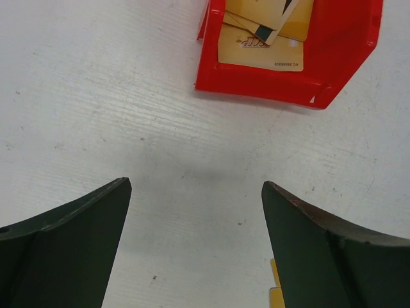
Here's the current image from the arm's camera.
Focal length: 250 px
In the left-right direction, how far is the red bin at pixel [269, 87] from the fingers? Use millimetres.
right by 58
